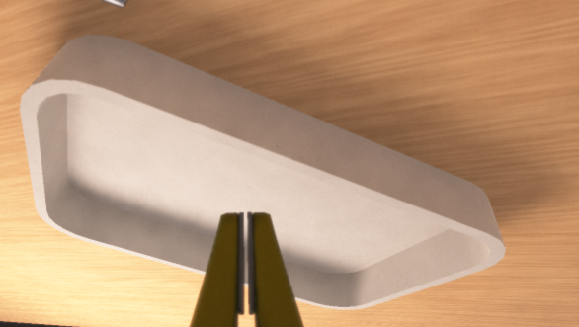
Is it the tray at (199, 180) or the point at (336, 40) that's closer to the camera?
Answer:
the point at (336, 40)
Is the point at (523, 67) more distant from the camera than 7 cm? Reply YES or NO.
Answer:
YES
